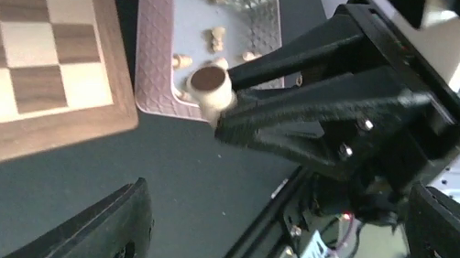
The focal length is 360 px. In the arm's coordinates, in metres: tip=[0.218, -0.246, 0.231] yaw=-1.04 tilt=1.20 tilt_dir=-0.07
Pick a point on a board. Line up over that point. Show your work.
Board: at (58, 91)
Going straight down, the gripper lands: left of the picture
Offset right in the picture ≈ 0.014 m
Offset up in the picture ≈ 0.083 m
Picture right, in the arm's axes = (cos(yaw), sin(yaw)) = (cos(-1.04), sin(-1.04)) = (0.506, -0.862)
Picture up, in the arm's axes = (-sin(yaw), cos(yaw)) = (0.862, 0.506)
Move = offset right × picture right + offset up × picture up = 0.014 × (0.506, -0.862) + 0.083 × (0.862, 0.506) = (0.079, 0.030) m
Goal = tip + move = (0.218, -0.246) + (0.079, 0.030) = (0.297, -0.216) m
Length of the move = √(0.079² + 0.030²) = 0.085 m
Lined up before the move (within 0.02 m)? 0.085 ≥ 0.02, so no
